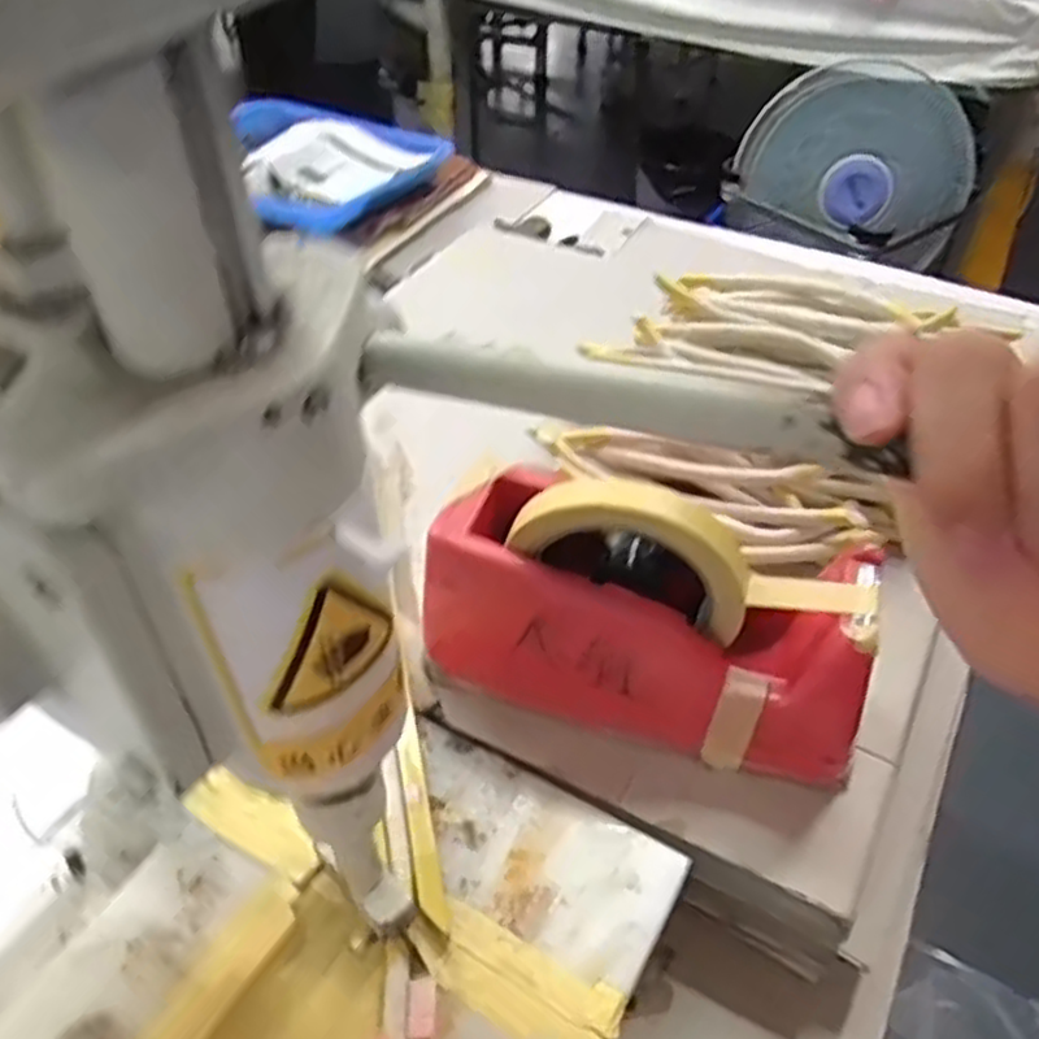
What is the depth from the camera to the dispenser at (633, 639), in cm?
39.3
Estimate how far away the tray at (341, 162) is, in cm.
92.1
